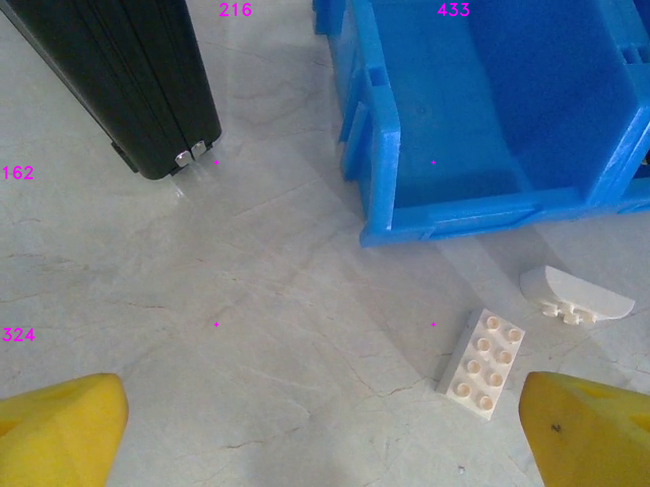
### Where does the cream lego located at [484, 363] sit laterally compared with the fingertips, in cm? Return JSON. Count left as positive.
{"left_cm": -10.7}

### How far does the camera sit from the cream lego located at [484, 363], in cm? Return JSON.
{"answer_cm": 25.6}

